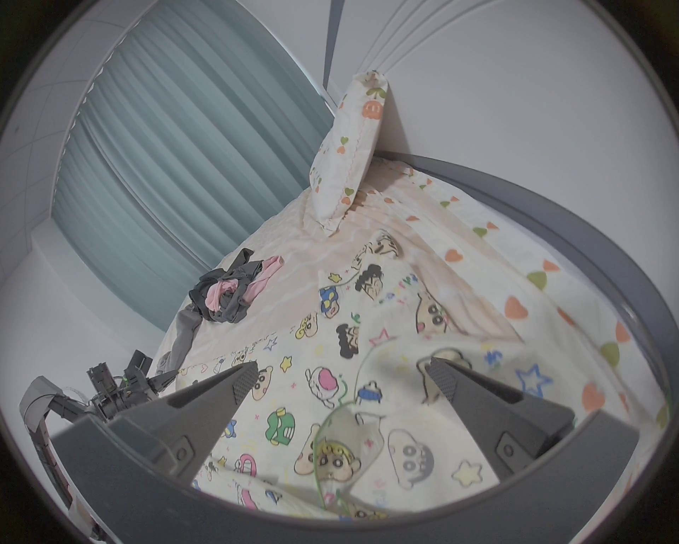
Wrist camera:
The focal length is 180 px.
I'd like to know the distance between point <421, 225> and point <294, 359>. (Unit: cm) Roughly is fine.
27 centimeters.
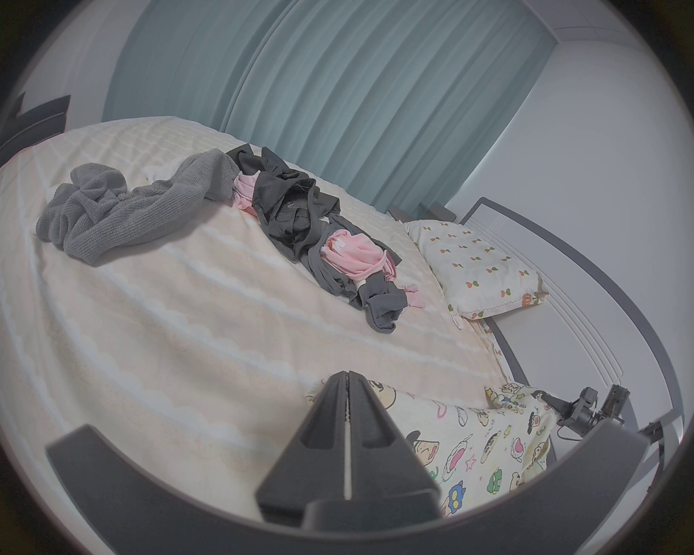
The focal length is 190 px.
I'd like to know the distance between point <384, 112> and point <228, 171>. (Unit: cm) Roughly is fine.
115 centimeters.
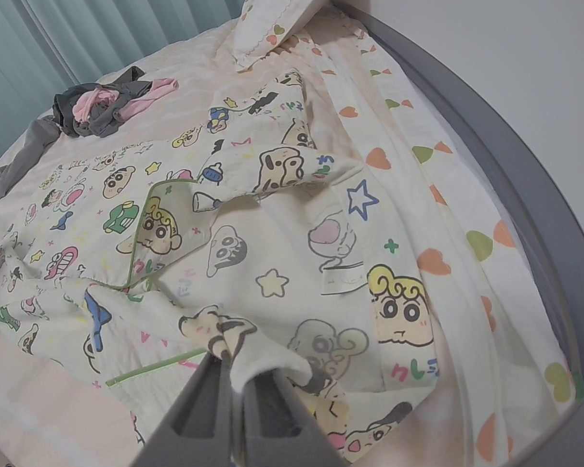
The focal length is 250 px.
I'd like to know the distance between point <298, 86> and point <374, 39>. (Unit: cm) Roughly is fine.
35 centimeters.
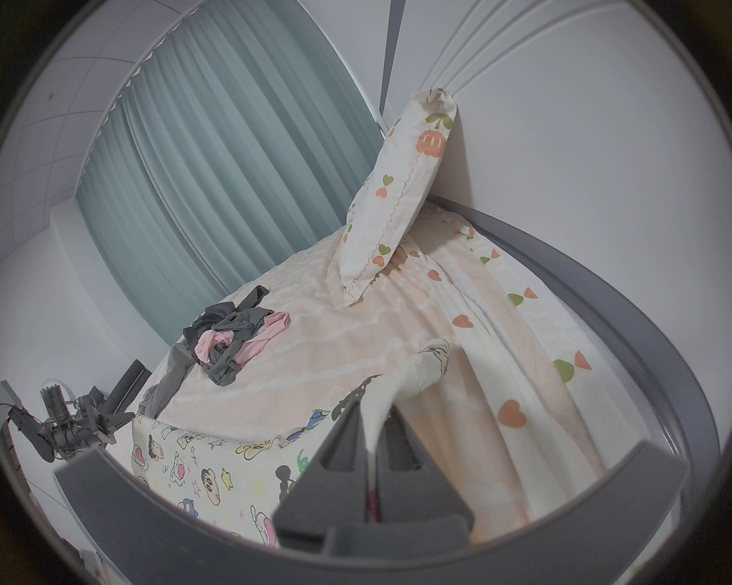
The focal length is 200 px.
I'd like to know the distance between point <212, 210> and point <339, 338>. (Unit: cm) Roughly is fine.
159 centimeters.
